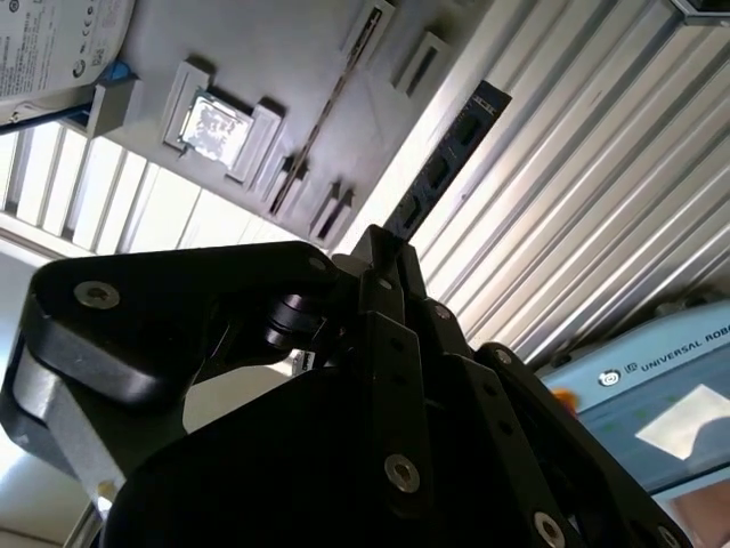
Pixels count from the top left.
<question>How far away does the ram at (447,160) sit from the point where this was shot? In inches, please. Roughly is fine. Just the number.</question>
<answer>6</answer>
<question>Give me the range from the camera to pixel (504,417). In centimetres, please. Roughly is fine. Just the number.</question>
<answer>8</answer>
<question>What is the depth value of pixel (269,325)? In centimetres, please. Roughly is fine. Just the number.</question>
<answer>10</answer>
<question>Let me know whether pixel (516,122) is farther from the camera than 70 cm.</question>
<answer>Nope.</answer>
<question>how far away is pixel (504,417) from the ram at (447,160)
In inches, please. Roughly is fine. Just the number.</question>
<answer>3</answer>
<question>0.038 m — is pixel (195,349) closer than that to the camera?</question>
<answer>Nope.</answer>
